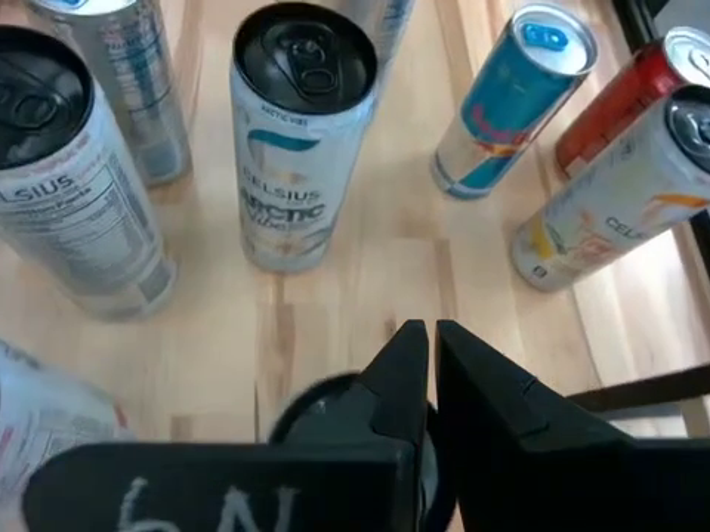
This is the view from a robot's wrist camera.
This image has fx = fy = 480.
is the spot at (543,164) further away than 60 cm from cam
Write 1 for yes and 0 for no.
0

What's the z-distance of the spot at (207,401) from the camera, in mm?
Approximately 275 mm.

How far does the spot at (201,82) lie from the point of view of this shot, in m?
Approximately 0.353 m.

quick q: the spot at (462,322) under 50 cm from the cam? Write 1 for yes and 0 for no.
1

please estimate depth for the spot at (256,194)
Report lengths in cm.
Approximately 22.8 cm.

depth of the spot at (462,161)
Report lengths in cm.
Approximately 32.2 cm.

